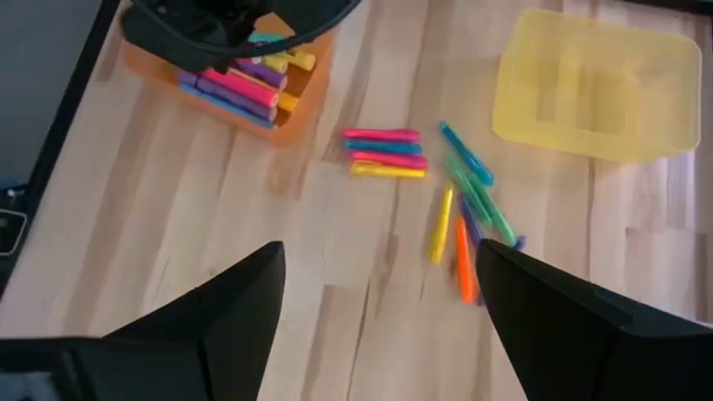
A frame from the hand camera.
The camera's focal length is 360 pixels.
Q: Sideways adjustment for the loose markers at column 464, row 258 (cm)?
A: Centering the tool tip on the loose markers at column 464, row 258 calls for a sideways translation of 10.3 cm to the right.
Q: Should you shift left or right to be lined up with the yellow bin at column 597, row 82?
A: Relative to the gripper, the yellow bin at column 597, row 82 is on the right.
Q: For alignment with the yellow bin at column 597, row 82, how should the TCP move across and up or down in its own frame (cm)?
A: To line the gripper up with the yellow bin at column 597, row 82 in its own frame, it should move 27.8 cm to the right and 3.3 cm up.
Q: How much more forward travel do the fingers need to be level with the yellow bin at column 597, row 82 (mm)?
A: Along the gripper's pointing direction, the yellow bin at column 597, row 82 lies ahead of the fingertips by 352 mm.
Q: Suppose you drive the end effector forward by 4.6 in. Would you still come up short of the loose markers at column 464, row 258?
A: yes
